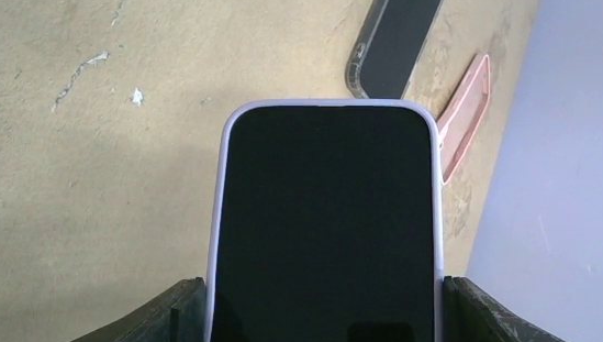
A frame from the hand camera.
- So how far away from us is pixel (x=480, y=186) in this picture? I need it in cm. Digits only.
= 67.5
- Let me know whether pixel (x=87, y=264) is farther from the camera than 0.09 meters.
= Yes.
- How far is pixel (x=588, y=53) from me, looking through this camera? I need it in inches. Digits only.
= 26.6
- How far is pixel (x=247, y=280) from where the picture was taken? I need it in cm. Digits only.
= 14.8
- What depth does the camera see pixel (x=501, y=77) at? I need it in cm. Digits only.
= 63.0
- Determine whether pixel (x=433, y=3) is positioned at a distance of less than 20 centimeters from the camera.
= No.
